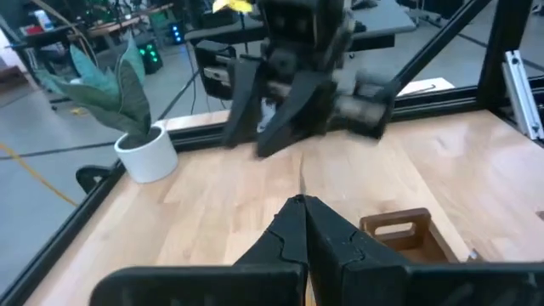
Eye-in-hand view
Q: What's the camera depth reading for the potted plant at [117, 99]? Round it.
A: 43 cm
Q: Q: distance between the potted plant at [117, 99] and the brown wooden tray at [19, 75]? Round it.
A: 626 cm
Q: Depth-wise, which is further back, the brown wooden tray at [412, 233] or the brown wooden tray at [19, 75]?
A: The brown wooden tray at [19, 75]
